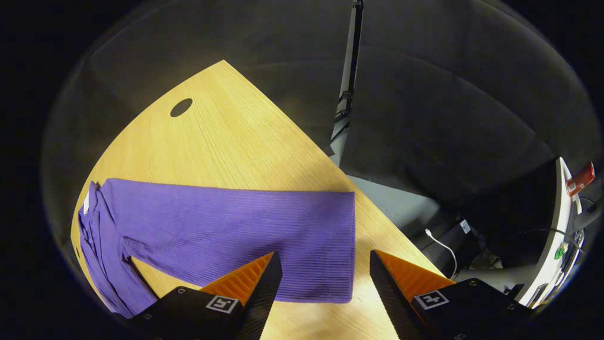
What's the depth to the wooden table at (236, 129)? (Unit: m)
About 0.262 metres.
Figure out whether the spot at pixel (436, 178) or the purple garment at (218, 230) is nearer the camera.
Pretty sure it's the purple garment at (218, 230).
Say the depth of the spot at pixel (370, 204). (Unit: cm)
Its depth is about 18.2 centimetres.
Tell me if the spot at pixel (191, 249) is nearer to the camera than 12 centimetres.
no
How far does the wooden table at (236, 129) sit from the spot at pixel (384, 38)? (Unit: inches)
Around 20.0 inches, point to point.
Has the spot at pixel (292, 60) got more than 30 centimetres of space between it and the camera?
yes
